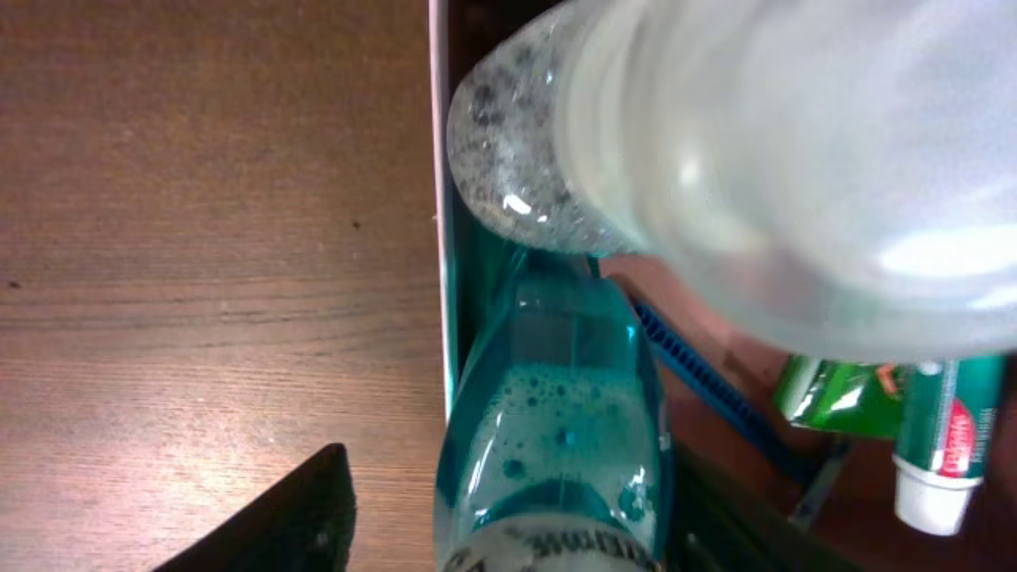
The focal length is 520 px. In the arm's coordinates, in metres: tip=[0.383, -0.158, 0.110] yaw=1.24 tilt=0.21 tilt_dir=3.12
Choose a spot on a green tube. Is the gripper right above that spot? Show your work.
Green tube: pixel (951, 399)
Spot straight below the gripper: (527, 296)
Error right in the image ≈ 0.133 m
Error up in the image ≈ -0.016 m
Image right, in the arm's axes = (cos(yaw), sin(yaw)) = (cos(1.24), sin(1.24)) = (0.325, 0.946)
Image up, in the arm's axes = (-sin(yaw), cos(yaw)) = (-0.946, 0.325)
Move = error right · image right + error up · image up = 0.133 · (0.325, 0.946) + (-0.016) · (-0.946, 0.325) = (0.058, 0.121) m
New position = tip + move = (0.383, -0.158) + (0.058, 0.121) = (0.441, -0.037) m
Distance to move = √(0.058² + 0.121²) = 0.134 m
Lined up (within 0.02 m)? 0.134 ≥ 0.02, so no
